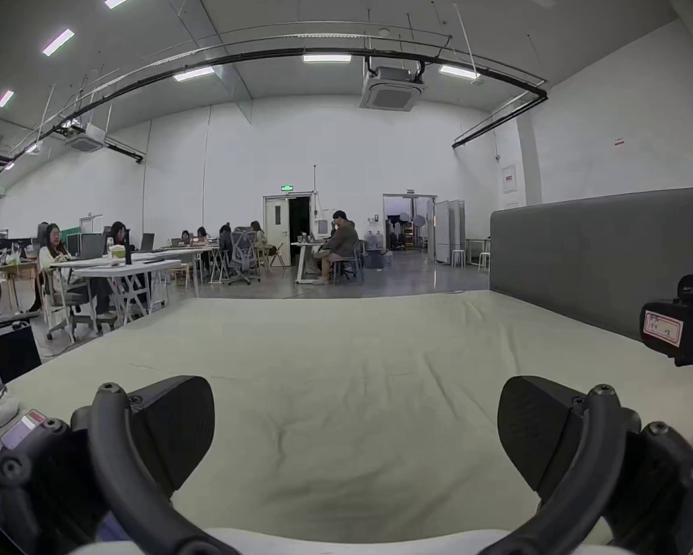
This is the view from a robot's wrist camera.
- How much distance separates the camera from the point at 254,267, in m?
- The range from the camera to the point at 254,267 is 4.73m.
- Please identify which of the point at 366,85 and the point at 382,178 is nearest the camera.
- Measured from the camera, the closer of the point at 366,85 and the point at 382,178 is the point at 366,85.
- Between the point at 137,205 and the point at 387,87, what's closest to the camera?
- The nearer to the camera, of the point at 137,205 and the point at 387,87, is the point at 387,87.
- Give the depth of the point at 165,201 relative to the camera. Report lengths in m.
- The camera sees the point at 165,201 at a depth of 6.46m.
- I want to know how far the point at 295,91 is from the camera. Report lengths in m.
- The camera is separated from the point at 295,91 by 6.07m.
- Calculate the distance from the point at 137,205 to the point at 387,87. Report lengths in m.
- The straight-line distance between the point at 137,205 and the point at 387,87 is 8.25m.
